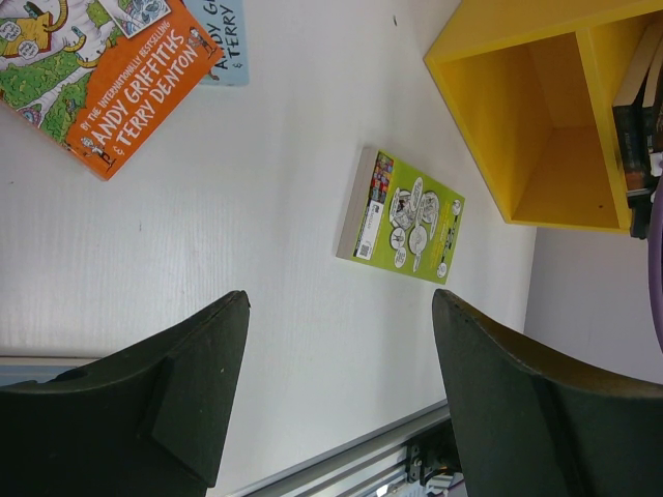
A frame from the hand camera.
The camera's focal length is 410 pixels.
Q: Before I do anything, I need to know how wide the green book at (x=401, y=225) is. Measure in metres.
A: Somewhere near 0.130 m.
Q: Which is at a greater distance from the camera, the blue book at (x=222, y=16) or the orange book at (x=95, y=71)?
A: The blue book is the farther one.
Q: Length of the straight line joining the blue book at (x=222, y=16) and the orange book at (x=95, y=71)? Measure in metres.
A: Around 0.121 m, point to point.
